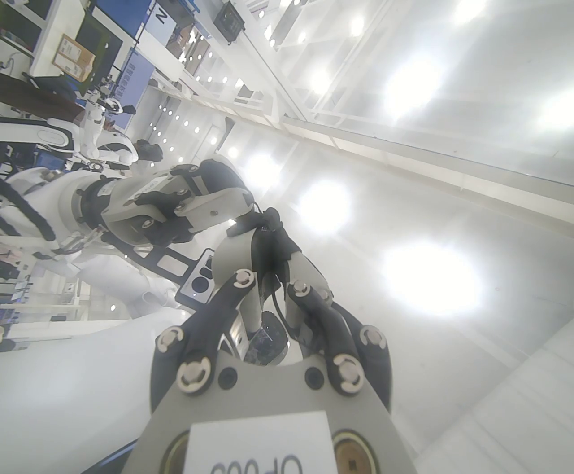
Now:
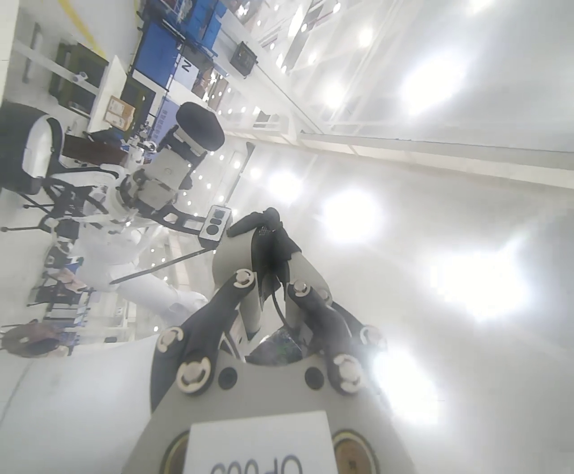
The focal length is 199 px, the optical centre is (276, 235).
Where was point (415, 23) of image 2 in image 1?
[405, 21]
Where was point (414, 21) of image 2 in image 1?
[404, 19]
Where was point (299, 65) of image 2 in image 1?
[288, 41]
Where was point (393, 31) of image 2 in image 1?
[384, 25]
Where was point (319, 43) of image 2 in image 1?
[311, 22]
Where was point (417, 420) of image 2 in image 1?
hidden
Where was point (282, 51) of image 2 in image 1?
[271, 22]
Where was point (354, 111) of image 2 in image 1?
[339, 102]
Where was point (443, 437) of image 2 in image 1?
hidden
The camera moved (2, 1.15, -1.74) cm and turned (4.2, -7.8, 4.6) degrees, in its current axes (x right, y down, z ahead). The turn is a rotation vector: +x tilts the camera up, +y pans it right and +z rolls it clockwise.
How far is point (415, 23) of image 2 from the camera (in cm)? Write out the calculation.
Same point in image 1: (405, 21)
Lens distortion: small
Without the rotation = (405, 21) rotated by (-4.2, 7.8, -4.6) degrees = (417, 22)
Disparity in x = 417 - 415 = 2 px, too small to triangulate
Estimated depth ≈ 277.6 cm
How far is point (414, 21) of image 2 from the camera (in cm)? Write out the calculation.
Same point in image 1: (404, 19)
Lens distortion: small
Without the rotation = (404, 19) rotated by (-4.2, 7.8, -4.6) degrees = (415, 20)
Disparity in x = 415 - 414 = 1 px, too small to triangulate
Estimated depth ≈ 278.2 cm
